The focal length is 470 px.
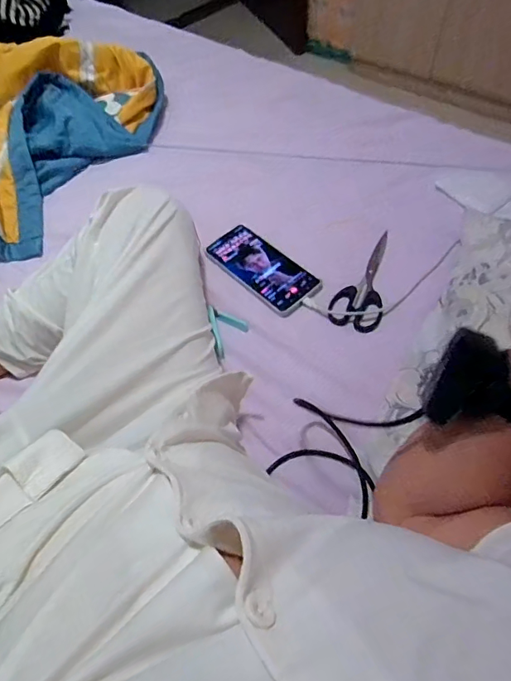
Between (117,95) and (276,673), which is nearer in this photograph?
(276,673)

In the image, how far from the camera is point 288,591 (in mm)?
233

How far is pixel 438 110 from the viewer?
2.089 metres

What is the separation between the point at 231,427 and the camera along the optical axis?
1.603 feet

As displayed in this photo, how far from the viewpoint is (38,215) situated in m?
0.736

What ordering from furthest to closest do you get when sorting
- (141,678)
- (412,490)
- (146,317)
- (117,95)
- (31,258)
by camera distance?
(117,95), (31,258), (146,317), (412,490), (141,678)

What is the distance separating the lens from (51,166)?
2.504ft

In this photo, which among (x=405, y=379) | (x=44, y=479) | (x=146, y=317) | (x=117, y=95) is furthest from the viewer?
(x=117, y=95)

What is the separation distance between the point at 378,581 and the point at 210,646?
91mm

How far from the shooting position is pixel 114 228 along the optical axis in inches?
21.65

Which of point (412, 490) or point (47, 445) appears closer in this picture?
point (47, 445)

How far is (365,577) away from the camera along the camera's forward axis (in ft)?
0.804

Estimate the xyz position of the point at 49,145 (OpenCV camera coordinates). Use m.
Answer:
(-0.344, -0.326, 0.750)

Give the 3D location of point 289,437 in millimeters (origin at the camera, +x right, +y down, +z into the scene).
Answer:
(36, 106, 528)

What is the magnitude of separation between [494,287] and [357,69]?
210.6 centimetres

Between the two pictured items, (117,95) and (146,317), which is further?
(117,95)

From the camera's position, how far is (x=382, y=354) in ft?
1.857

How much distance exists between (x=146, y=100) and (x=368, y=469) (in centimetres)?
75.2

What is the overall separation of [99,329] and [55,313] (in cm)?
14.8

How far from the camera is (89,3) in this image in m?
1.287

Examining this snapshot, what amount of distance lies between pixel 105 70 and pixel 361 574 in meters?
0.912

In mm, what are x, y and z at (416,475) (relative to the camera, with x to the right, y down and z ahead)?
(125, 105, 379)

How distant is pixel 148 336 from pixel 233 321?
0.150m
